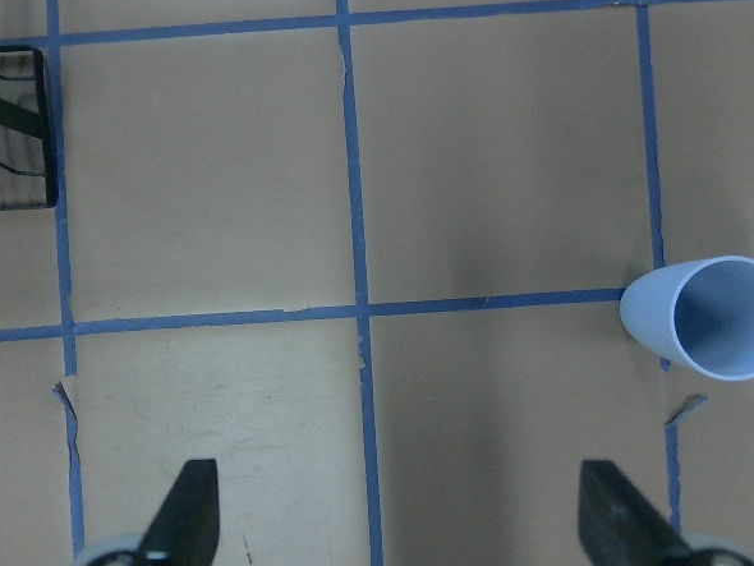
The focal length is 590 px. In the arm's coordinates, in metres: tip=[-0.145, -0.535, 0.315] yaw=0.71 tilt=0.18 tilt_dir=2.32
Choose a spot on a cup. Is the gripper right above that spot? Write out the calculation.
Cup: at (690, 311)
Going straight down, the gripper lands at: (371, 357)
Gap right in the picture ≈ 0.255 m
Gap up in the picture ≈ 0.031 m
Picture right, in the arm's axes = (cos(yaw), sin(yaw)) = (cos(0.71), sin(0.71)) = (0.758, 0.652)
Picture up, in the arm's axes = (-sin(yaw), cos(yaw)) = (-0.652, 0.758)
Move = gap right × picture right + gap up × picture up = 0.255 × (0.758, 0.652) + 0.031 × (-0.652, 0.758) = (0.173, 0.190) m
Target = tip + move = (-0.145, -0.535) + (0.173, 0.190) = (0.028, -0.345) m
Length of the move = √(0.173² + 0.190²) = 0.257 m
Lined up (within 0.02 m)? 0.257 ≥ 0.02, so no
